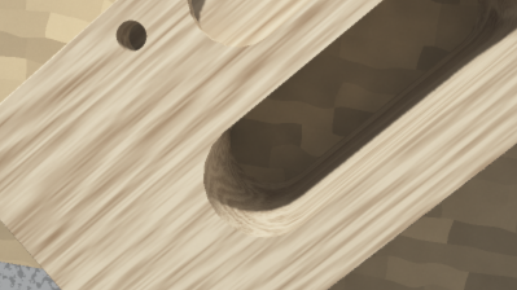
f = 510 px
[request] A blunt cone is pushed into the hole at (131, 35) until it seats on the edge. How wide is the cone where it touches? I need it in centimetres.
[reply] 0.9
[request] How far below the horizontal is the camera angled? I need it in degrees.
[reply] 79
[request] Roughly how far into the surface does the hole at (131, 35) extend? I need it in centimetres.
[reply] 1.2
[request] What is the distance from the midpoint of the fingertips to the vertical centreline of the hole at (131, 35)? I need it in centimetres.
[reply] 10.1
